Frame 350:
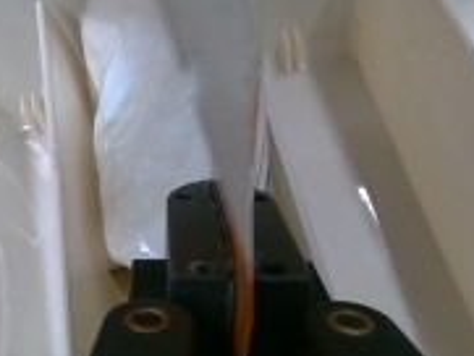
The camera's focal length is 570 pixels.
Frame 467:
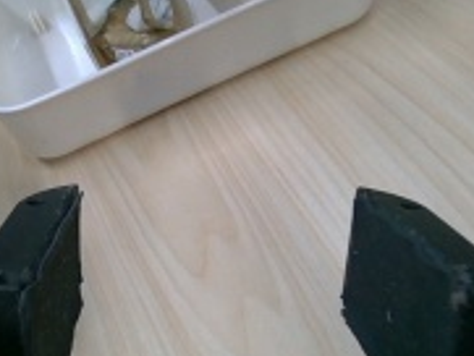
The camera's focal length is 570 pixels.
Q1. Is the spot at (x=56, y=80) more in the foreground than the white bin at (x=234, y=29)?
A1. No

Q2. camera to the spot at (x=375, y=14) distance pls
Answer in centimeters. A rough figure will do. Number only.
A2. 34

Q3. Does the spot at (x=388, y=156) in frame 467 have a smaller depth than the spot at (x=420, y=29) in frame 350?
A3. No

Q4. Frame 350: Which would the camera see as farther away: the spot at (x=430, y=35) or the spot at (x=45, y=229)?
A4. spot at (x=45, y=229)

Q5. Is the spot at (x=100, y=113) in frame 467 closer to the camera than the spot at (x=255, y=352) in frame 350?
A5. No

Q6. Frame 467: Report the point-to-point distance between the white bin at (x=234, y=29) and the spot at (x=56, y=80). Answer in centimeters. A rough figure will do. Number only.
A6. 13

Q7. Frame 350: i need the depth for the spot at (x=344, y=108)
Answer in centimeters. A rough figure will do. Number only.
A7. 22

